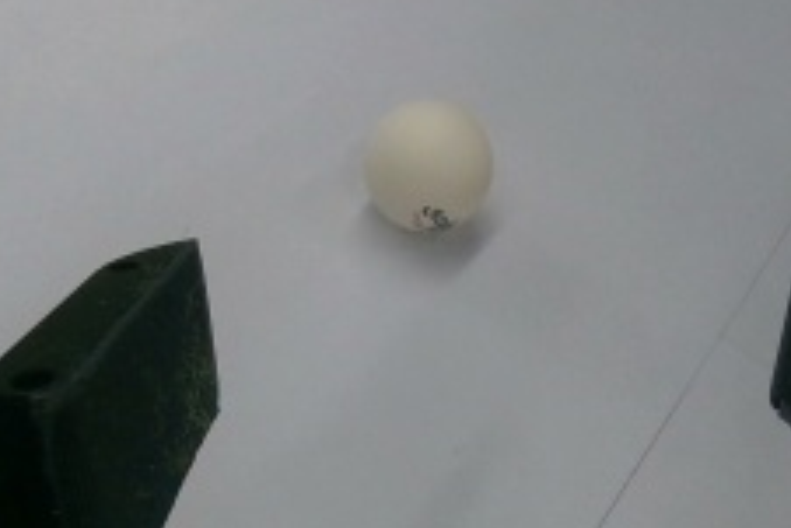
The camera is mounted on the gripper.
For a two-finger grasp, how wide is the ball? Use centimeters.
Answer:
Approximately 3.8 centimeters
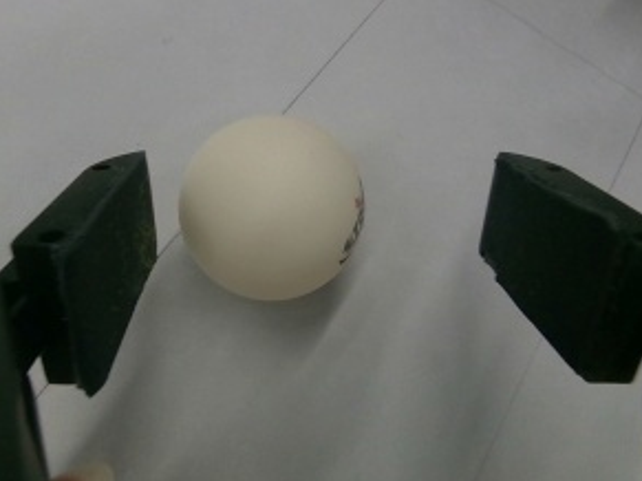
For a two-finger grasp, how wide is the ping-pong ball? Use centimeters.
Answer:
Approximately 3.6 centimeters
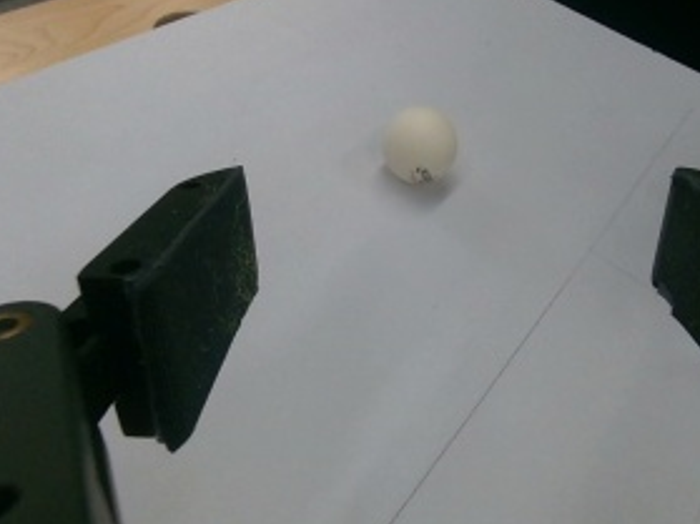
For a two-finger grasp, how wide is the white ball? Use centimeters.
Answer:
Approximately 3.9 centimeters
